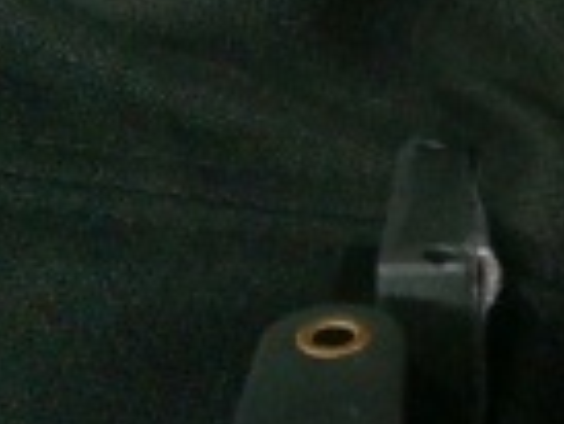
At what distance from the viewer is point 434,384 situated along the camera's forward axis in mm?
81

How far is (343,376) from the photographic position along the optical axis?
70 mm

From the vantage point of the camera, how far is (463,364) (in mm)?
80

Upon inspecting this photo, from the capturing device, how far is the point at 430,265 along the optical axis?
7.8 centimetres

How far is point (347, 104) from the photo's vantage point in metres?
0.143

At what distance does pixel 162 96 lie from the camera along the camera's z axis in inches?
6.04

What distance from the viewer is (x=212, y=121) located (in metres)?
0.151
